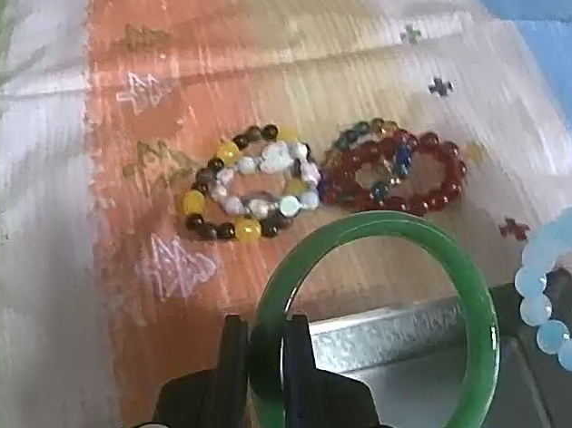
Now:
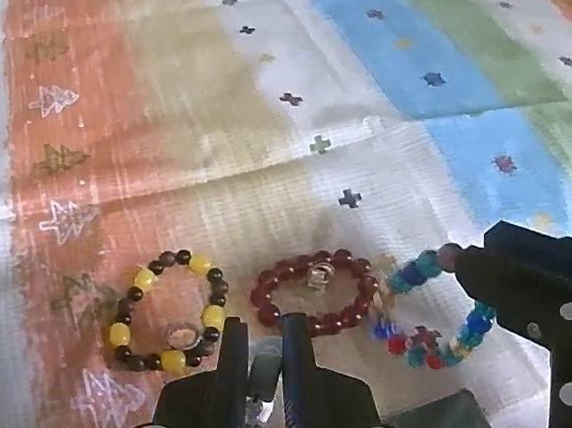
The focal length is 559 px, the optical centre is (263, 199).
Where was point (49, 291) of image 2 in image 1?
[122, 157]
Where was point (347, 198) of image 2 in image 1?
[437, 86]
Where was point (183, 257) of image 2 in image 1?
[270, 132]
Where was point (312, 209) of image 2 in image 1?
[402, 93]
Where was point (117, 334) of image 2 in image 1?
[191, 202]
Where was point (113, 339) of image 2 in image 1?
[186, 207]
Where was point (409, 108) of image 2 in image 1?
[499, 11]
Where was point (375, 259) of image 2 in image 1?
[464, 146]
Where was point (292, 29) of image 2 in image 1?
out of view
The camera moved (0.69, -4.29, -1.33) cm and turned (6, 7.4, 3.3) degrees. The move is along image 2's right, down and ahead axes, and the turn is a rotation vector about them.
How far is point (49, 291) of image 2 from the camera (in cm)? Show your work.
Same point in image 1: (122, 157)
Lens distortion: too large to triangulate
Depth by eye ≈ 33.0 cm
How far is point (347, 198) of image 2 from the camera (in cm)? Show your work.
Same point in image 1: (437, 86)
Lens distortion: too large to triangulate
Depth by eye ≈ 39.6 cm
